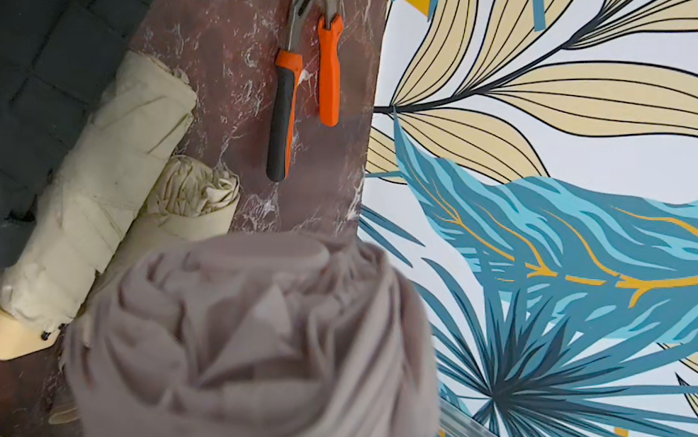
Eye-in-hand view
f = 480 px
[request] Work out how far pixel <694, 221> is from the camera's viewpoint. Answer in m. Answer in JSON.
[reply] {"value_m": 0.55}
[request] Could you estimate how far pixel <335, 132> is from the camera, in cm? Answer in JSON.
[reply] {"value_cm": 54}
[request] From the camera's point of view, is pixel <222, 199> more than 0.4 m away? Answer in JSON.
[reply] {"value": false}
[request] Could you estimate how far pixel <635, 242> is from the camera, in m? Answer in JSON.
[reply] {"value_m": 0.59}
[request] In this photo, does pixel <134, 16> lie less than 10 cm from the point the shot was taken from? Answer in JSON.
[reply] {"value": false}
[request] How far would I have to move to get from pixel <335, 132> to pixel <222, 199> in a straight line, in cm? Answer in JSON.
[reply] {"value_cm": 25}
